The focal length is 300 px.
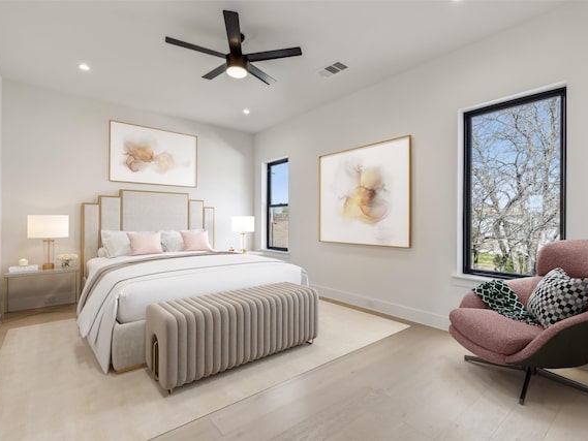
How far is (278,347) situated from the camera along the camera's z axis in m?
2.56

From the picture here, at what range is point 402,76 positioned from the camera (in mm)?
3588

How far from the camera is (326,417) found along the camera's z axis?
1.79m

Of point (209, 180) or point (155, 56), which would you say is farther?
point (209, 180)

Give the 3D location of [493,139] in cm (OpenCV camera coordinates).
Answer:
(198, -80, 299)

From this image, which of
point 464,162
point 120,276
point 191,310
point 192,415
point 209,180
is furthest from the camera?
point 209,180

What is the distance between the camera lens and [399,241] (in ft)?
11.8

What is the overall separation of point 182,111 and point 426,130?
143 inches

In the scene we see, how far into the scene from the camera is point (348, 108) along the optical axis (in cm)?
421

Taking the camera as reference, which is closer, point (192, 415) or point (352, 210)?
point (192, 415)

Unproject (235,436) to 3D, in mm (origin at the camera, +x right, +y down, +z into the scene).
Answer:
(-313, 1154, 1637)

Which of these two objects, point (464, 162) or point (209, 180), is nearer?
point (464, 162)

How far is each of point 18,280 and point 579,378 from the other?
19.0ft

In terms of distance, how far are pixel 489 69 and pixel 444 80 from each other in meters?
0.43

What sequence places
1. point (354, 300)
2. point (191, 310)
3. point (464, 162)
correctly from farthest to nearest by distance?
point (354, 300), point (464, 162), point (191, 310)

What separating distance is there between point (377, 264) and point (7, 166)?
479cm

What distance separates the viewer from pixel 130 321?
2.32 metres

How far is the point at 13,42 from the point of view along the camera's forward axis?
3.05 metres

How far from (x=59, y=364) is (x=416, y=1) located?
4.06 m

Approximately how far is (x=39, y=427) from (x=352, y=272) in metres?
3.34

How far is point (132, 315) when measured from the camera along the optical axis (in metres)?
2.33

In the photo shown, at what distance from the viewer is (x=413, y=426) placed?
1708 millimetres

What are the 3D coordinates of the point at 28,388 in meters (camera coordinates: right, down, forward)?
(-1.79, 1.13, 2.09)
